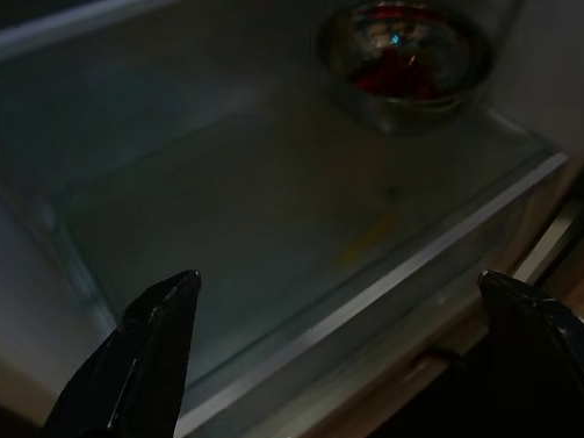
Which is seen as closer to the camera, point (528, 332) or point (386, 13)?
point (528, 332)

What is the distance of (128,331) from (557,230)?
55.2cm

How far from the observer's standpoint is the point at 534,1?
1.319ft

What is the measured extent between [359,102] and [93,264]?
25.6 cm

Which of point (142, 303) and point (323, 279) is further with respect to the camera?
point (323, 279)

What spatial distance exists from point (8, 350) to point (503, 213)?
419 millimetres

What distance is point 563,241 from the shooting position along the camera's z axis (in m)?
0.526

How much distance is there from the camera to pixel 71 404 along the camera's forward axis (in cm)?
7.1

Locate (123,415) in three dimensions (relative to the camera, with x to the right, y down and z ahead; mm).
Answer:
(-24, 28, 68)

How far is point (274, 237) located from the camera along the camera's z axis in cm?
40.4

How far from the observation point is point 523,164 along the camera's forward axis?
1.472 feet

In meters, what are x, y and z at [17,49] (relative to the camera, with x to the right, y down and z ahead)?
(-0.119, -0.074, 0.213)

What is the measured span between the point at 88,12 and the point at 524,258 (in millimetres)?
573

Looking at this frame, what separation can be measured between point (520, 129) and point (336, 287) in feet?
0.883

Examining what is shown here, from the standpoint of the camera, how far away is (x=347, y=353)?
0.498 meters

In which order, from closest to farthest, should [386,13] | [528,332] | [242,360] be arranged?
[528,332], [242,360], [386,13]

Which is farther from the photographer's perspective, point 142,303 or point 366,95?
point 366,95

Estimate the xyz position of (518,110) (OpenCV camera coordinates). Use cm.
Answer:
(22.6, -10.9, 46.7)

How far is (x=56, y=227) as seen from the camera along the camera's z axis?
38.9cm

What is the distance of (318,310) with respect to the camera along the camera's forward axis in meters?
0.353

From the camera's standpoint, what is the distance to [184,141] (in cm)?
45.0

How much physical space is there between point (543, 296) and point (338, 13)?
40.0cm

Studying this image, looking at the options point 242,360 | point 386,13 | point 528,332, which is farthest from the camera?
point 386,13
